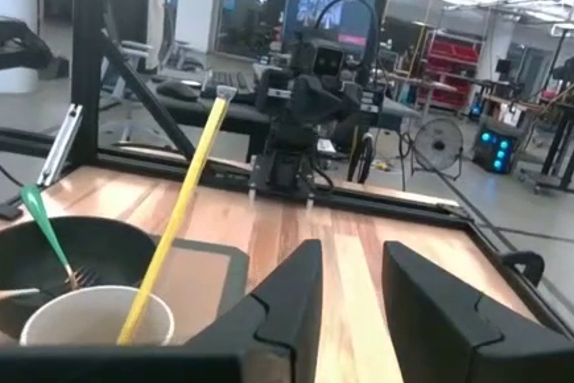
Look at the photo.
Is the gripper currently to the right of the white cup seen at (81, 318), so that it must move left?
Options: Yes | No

Yes

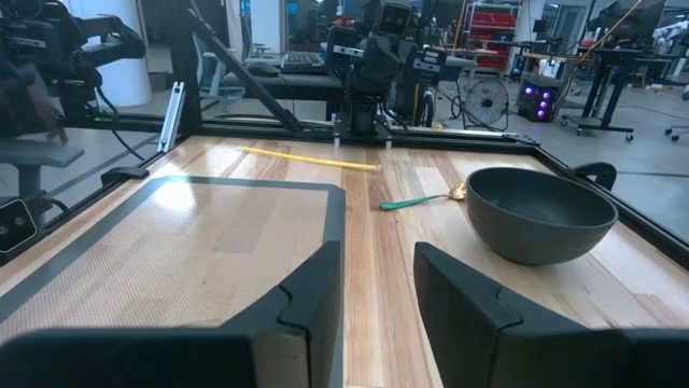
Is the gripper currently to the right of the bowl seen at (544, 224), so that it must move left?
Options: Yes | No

No

